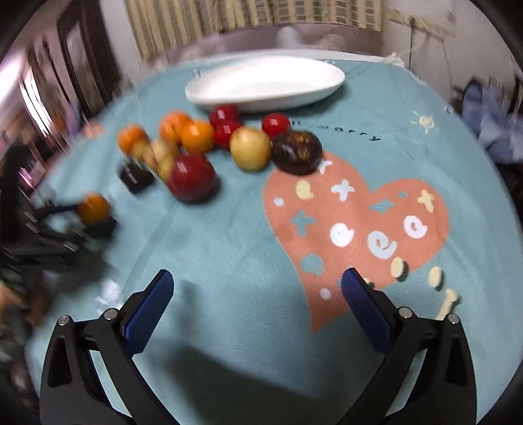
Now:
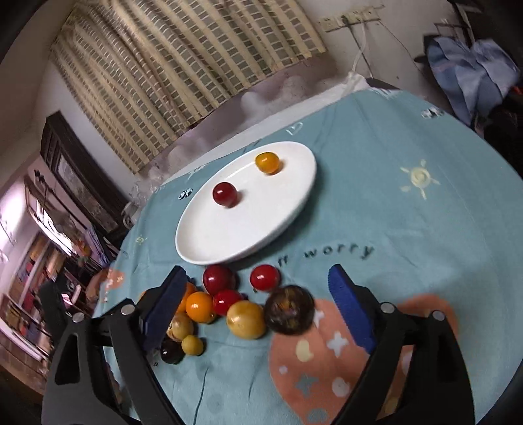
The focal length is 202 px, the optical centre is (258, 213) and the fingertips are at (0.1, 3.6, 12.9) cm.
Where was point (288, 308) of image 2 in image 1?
[302, 142]
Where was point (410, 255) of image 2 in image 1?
[411, 152]
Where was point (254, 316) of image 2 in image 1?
[264, 141]
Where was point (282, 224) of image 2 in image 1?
[303, 95]
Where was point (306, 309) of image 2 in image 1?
[315, 153]
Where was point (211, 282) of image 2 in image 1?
[219, 116]
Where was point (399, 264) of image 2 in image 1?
[402, 155]
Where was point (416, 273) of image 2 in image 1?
[414, 165]
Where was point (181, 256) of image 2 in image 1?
[190, 96]
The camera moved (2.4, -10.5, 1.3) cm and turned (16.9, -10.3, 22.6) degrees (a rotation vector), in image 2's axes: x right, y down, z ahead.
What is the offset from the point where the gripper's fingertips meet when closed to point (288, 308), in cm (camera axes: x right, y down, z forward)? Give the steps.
In image 1: (302, 142)
Lens distortion: too large to triangulate
Estimated depth ≈ 15.0 cm
Right of the camera ≈ 2.4 cm
Down from the camera ≈ 7.8 cm
From the fingertips = (right, down, depth) - fingertips = (2.4, 7.8, 15.0) - (0.1, 3.6, 12.9) = (2.3, 4.2, 2.1) cm
Would closing now pinch that exact spot? no
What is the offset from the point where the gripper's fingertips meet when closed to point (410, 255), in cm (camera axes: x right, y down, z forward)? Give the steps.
In image 1: (411, 152)
Lens distortion: too large to triangulate
Estimated depth ≈ 12.5 cm
Right of the camera ≈ 12.1 cm
Down from the camera ≈ 3.4 cm
From the fingertips = (right, down, depth) - fingertips = (12.1, 3.4, 12.5) - (0.1, 3.6, 12.9) = (12.0, -0.2, -0.4) cm
Would closing now pinch that exact spot? no
